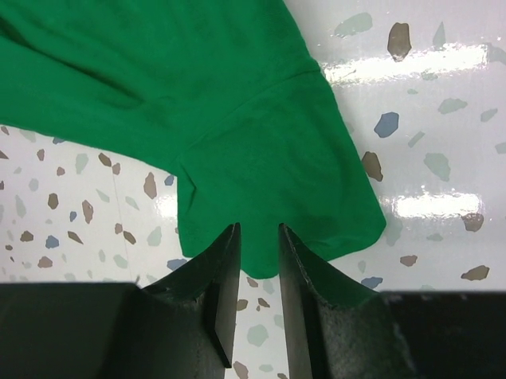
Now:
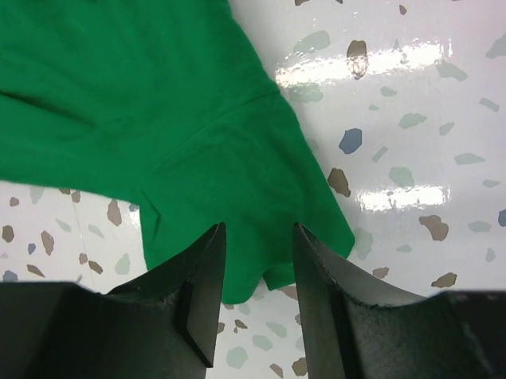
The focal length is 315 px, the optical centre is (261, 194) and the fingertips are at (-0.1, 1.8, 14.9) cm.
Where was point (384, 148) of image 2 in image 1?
[421, 133]
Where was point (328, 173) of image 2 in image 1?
[362, 156]
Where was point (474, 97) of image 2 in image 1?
out of view
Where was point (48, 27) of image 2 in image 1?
[104, 5]
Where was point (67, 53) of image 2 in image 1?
[120, 30]
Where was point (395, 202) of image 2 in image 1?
[429, 189]
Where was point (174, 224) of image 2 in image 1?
[209, 196]
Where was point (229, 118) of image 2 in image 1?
[273, 91]
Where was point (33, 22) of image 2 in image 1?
[92, 1]
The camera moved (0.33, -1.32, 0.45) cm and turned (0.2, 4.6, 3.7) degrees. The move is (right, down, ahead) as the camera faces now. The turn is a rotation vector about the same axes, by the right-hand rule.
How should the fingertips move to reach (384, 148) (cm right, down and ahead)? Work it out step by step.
Match in image 1: (421, 133)
Lens distortion: small
With the camera's turn undone = (421, 133) rotated by (-0.2, -4.6, -3.7) degrees = (386, 127)
Disparity in y = 127 − 148 = -21 px
Pixels from centre = 127 − 194 = -67 px
Depth = (focal length × move down − pixels from centre × move ahead) / disparity = (315 × (-1.32) − (-67) × 0.45) / (-21) = (-415.8 − (-30.15)) / (-21) = -385.65 / (-21) = 18.4 cm
Right of the camera = (x − centre x) × depth / focal length = (384 − 261) × 18.4 / 315 = 7.2 cm
Down from the camera = (y − centre y) × depth / focal length = (148 − 194) × 18.4 / 315 = -2.7 cm
From the fingertips = (right, down, depth) − fingertips = (7.2, -2.7, 18.4) − (-0.1, 1.8, 14.9) = (7.3, -4.5, 3.5) cm
Between the fingers? no
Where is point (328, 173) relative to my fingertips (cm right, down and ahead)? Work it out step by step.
Match in image 1: (362, 156)
Lens distortion: small
With the camera's turn undone = (362, 156) rotated by (-0.2, -4.6, -3.7) degrees = (332, 152)
Disparity in y = 152 − 173 = -21 px
Pixels from centre = 152 − 194 = -42 px
Depth = (focal length × move down − pixels from centre × move ahead) / disparity = (315 × (-1.32) − (-42) × 0.45) / (-21) = (-415.8 − (-18.9)) / (-21) = -396.9 / (-21) = 18.9 cm
Right of the camera = (x − centre x) × depth / focal length = (328 − 261) × 18.9 / 315 = 4.0 cm
Down from the camera = (y − centre y) × depth / focal length = (173 − 194) × 18.9 / 315 = -1.3 cm
From the fingertips = (right, down, depth) − fingertips = (4.0, -1.3, 18.9) − (-0.1, 1.8, 14.9) = (4.1, -3.1, 4.0) cm
Between the fingers? no
